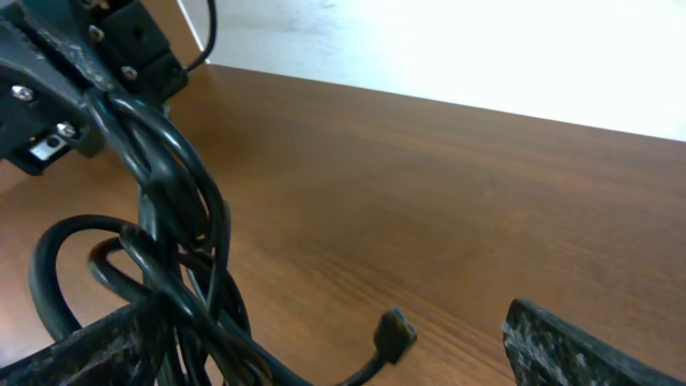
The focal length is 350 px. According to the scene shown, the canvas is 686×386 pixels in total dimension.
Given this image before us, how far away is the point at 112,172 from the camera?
0.74m

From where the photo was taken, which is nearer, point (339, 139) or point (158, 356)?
point (158, 356)

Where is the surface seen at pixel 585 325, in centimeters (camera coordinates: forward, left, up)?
(34.3, -24.4, -13.3)

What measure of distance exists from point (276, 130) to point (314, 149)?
125 millimetres

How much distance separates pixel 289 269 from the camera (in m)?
0.47

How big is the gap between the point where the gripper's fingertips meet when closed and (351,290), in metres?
0.34

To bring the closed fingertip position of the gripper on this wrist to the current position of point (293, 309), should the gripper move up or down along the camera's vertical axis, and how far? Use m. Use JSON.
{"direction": "down", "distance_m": 0.108}

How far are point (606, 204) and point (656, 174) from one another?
88mm

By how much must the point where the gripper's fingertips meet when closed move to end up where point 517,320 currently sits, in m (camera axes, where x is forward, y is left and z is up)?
(-0.007, -0.045, 0.002)

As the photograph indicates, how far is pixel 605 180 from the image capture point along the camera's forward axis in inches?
18.12

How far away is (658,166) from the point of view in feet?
1.51

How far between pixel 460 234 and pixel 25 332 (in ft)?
2.00

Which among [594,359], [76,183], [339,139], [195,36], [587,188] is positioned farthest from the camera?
[195,36]

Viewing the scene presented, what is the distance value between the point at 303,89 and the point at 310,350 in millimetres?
603

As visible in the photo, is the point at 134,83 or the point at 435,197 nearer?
the point at 134,83

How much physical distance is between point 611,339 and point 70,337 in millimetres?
424

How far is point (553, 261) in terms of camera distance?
1.302 feet

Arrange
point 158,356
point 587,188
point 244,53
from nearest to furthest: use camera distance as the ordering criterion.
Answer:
point 158,356 → point 587,188 → point 244,53

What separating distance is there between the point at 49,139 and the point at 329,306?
1.046 feet

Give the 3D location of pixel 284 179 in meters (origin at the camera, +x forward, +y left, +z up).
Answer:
(0.600, 0.096, 0.020)

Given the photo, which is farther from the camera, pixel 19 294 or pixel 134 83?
pixel 19 294

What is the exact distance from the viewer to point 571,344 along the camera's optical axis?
0.224 ft

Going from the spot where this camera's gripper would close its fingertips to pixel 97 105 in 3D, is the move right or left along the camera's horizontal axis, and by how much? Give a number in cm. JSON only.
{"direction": "left", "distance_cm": 8.1}

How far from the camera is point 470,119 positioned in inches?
24.01

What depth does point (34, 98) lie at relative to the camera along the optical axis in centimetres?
15.2

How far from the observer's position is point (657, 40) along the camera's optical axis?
0.43 metres

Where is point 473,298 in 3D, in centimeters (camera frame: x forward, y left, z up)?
(38.6, -14.8, -11.9)
